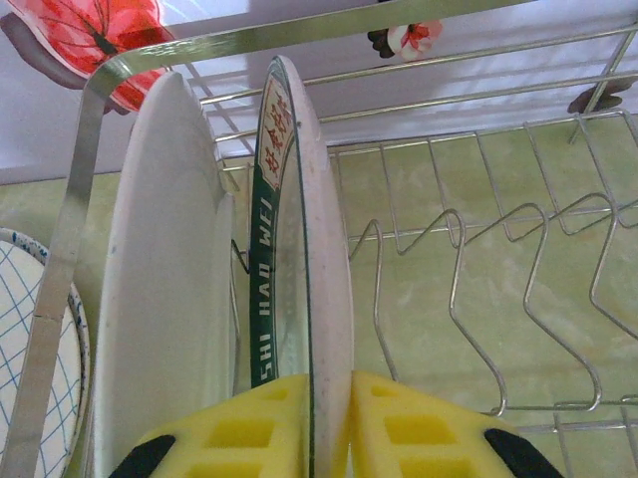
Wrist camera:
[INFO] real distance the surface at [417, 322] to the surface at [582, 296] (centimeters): 9.7
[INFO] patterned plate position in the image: [329, 279]
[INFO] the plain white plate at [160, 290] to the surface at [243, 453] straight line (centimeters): 4.7
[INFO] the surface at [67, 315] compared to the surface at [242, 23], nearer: surface at [242, 23]
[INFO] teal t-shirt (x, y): teal t-shirt not found
